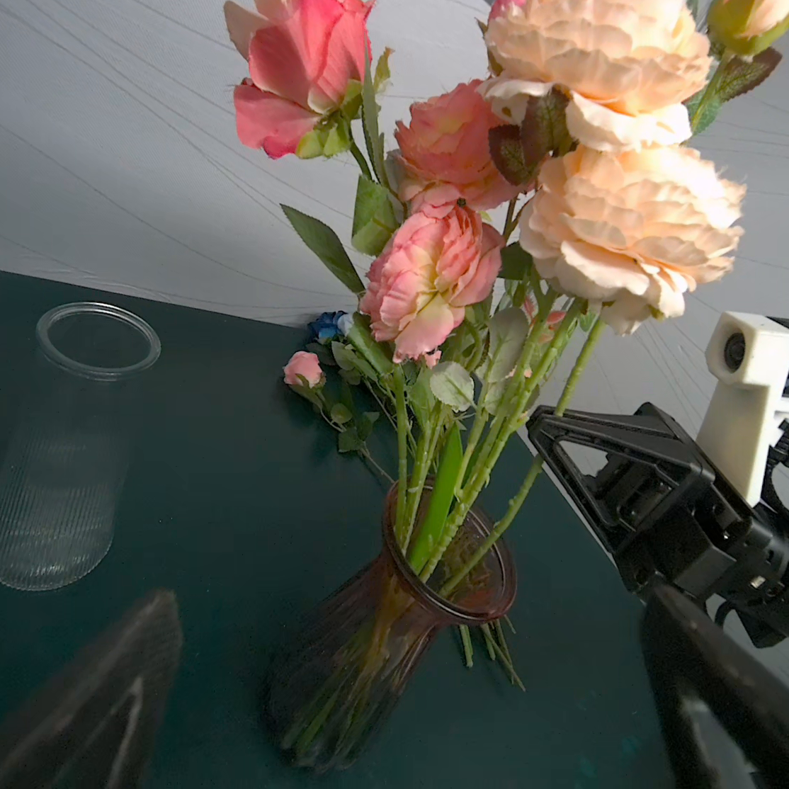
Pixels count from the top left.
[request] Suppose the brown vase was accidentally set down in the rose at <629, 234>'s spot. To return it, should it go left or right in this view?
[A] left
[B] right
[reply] A
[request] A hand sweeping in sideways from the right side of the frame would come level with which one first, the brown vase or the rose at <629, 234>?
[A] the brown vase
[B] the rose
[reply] B
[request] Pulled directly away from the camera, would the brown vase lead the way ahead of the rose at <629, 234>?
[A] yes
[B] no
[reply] A
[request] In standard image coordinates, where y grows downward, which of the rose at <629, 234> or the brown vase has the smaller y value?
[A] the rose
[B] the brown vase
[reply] A
